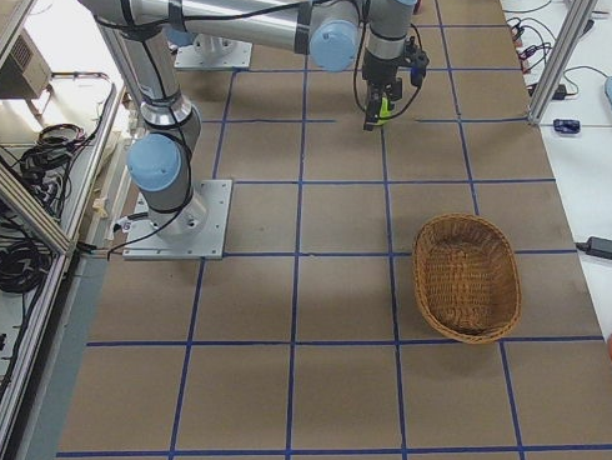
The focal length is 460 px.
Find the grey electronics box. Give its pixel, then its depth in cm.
(26, 74), 220.8 cm
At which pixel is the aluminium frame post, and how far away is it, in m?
(581, 10), 1.101 m
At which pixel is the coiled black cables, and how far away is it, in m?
(18, 268), 1.992 m
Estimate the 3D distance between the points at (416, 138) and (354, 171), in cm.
23.4
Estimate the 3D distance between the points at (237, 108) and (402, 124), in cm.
52.1
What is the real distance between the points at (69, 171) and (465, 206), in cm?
189.7
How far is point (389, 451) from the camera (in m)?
0.946
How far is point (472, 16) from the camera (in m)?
1.696
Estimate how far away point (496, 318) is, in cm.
106.5
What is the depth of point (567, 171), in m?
1.417
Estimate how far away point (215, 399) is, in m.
1.004
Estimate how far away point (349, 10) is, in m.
0.751
